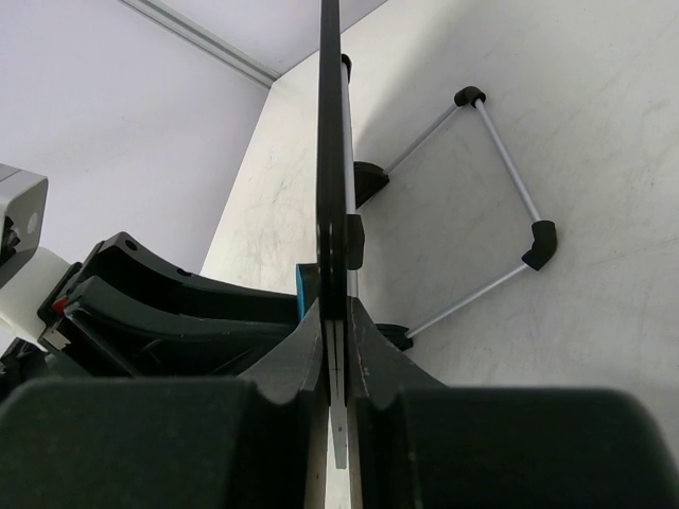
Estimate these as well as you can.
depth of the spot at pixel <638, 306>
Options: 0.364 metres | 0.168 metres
0.168 metres
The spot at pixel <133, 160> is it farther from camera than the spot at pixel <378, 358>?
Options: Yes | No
Yes
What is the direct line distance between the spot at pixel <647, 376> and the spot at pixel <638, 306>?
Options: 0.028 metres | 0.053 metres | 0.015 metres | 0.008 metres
0.028 metres
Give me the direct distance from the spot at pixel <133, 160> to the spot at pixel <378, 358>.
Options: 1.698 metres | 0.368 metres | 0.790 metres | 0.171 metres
0.790 metres
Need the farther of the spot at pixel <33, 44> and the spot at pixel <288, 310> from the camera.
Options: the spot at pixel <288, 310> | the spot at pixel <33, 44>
the spot at pixel <33, 44>
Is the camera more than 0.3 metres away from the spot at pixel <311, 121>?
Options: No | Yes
Yes
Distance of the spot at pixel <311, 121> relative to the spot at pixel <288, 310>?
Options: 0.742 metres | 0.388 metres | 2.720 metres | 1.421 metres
0.388 metres
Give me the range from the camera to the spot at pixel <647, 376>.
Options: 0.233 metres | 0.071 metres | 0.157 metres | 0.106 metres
0.157 metres
